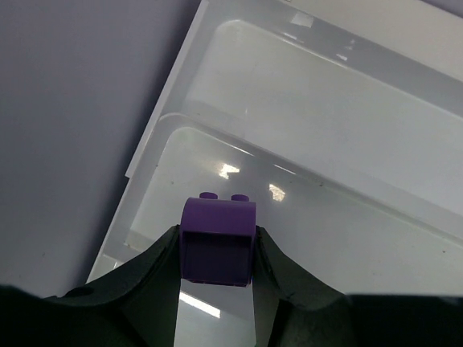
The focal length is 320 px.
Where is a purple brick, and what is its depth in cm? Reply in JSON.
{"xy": [219, 218], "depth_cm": 13.4}
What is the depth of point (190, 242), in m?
0.135
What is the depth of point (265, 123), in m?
0.223
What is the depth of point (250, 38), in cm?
22.2
